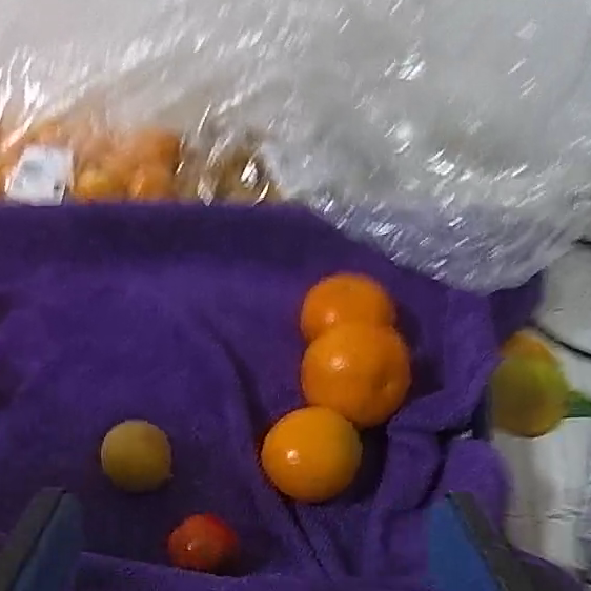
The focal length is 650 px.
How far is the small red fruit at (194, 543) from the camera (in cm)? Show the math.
Real size ≈ 2.3 cm
Edge pixels: (167, 543), (237, 543)
Size in pixels = 237 - 167 = 70 px
Distance = focal length × real size / size in pixels = 650 × 2.3 / 70 = 21.4 cm
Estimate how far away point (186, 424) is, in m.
0.263
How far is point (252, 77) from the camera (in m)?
0.371
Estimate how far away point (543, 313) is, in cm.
30.0
